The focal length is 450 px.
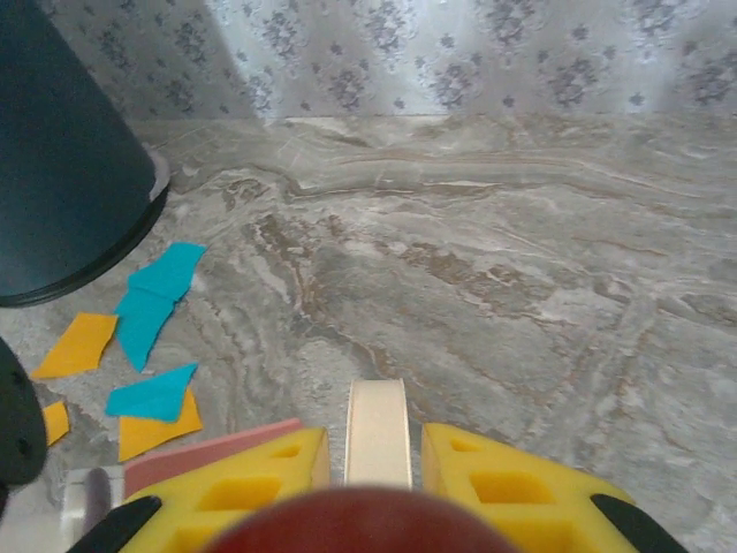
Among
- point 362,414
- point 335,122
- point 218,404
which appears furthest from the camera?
point 335,122

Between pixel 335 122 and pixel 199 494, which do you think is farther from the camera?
pixel 335 122

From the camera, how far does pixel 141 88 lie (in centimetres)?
58.2

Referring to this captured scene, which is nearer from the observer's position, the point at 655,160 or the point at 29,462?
the point at 29,462

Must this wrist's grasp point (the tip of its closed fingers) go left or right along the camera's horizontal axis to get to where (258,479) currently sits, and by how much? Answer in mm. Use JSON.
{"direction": "left", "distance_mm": 19}

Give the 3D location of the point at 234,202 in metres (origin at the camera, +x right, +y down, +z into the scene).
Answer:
(-0.142, -0.079, 0.472)

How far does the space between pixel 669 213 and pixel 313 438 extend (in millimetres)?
370

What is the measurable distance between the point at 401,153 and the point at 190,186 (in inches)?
9.45

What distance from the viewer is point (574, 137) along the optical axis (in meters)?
0.426

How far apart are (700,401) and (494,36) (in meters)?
0.341

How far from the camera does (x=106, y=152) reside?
1.406 feet

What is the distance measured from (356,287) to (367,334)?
0.047 metres

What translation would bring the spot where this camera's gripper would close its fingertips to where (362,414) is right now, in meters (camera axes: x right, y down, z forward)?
(-0.004, 0.015, 0.073)

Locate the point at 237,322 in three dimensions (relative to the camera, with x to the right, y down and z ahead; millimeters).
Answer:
(-109, 37, 372)

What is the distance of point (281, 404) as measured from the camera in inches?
12.50

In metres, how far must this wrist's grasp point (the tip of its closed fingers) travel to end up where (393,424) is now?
0.072

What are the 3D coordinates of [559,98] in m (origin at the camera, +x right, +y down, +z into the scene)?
(0.186, -0.176, 0.440)

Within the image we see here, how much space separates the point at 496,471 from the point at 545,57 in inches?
17.25

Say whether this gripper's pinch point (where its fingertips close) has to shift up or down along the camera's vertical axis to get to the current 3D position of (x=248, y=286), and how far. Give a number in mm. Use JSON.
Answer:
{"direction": "up", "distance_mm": 27}

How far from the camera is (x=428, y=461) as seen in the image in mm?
81

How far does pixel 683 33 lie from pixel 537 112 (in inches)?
5.08

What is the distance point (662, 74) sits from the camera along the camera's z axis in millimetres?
396

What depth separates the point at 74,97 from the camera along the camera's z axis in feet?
1.297

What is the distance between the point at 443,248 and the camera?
375 mm

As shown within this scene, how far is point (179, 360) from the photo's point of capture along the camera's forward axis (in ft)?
1.182

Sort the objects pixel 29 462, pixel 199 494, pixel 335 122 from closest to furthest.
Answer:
pixel 199 494, pixel 29 462, pixel 335 122
